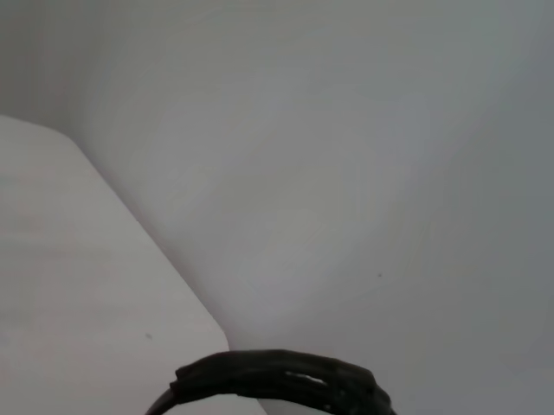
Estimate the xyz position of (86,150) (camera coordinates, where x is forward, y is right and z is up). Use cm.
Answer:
(75.7, -28.2, 8.3)

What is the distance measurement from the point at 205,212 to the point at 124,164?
17.0cm

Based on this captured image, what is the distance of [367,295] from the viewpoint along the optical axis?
0.470 m

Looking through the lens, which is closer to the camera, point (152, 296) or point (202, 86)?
point (152, 296)

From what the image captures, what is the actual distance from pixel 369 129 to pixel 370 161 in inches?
1.20

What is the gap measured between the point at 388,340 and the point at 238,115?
0.291 metres

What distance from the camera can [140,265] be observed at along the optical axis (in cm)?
57.1

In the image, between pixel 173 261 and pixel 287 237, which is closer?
pixel 287 237

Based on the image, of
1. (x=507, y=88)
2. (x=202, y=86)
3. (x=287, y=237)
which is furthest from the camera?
(x=202, y=86)

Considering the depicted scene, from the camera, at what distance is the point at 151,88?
2.234 feet

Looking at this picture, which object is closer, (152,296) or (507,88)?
(507,88)

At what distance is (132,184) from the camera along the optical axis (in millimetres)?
686

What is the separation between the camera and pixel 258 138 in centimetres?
56.5

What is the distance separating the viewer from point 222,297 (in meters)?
0.571

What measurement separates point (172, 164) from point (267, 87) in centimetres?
16.2

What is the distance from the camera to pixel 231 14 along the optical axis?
60.6 cm

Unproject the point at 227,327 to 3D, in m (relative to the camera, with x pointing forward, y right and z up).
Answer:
(0.562, -0.060, -0.127)

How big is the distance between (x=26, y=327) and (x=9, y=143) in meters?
0.335

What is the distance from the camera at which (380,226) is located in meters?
0.469

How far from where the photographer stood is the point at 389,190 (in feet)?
1.534

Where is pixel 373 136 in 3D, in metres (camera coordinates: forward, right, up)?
(0.483, 0.083, 0.067)

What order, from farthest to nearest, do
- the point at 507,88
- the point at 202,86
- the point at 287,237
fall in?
1. the point at 202,86
2. the point at 287,237
3. the point at 507,88

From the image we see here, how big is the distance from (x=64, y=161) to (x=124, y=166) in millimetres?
76
